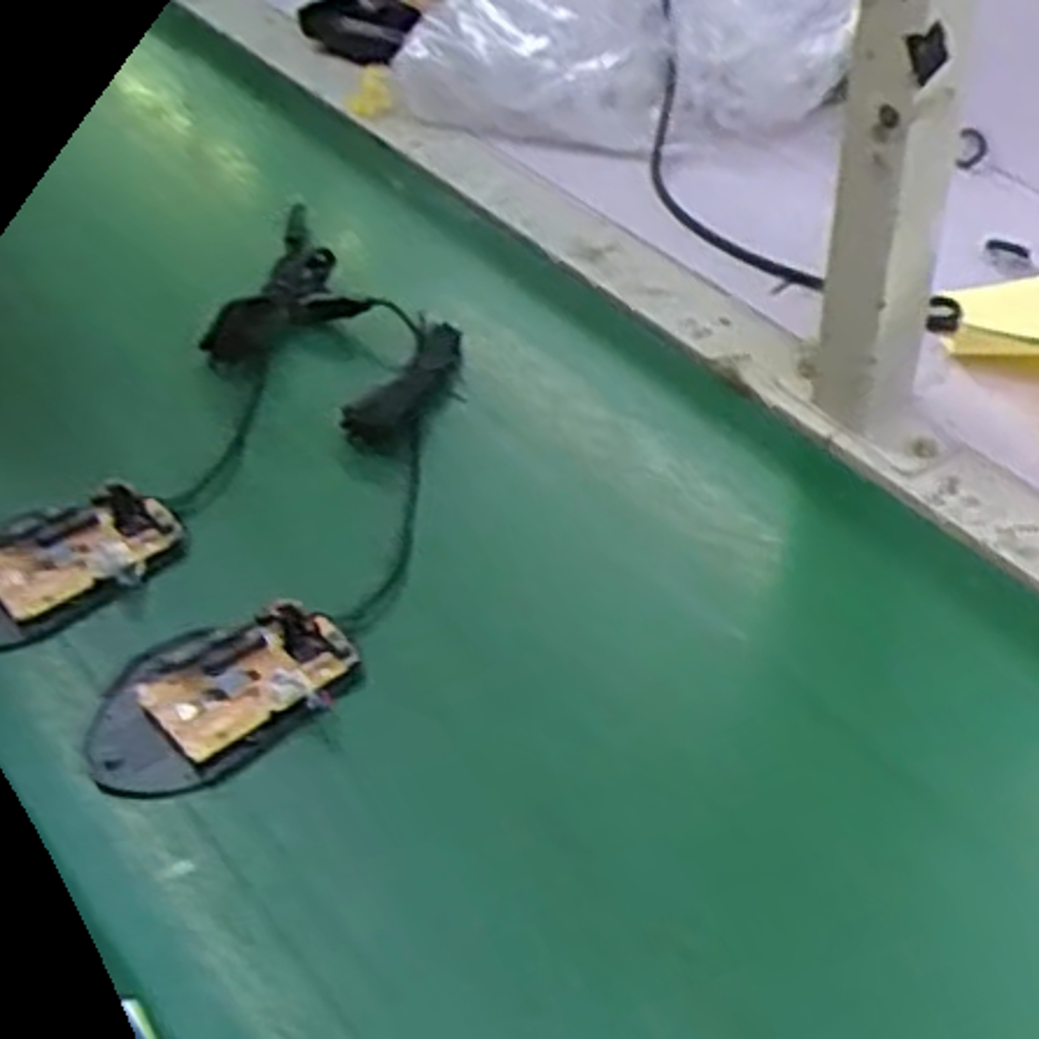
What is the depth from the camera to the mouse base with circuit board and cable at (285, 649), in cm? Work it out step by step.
Edge pixels: (456, 327), (121, 798)
True size across the line of sight ≈ 27.3 cm
Size in pixels = sqrt((456 - 121)^2 + (798 - 327)^2) = 578 px
Focal length ≈ 1390 px
Distance = focal length * true size / size in pixels = 1390 * 27.3 / 578 = 65.7 cm
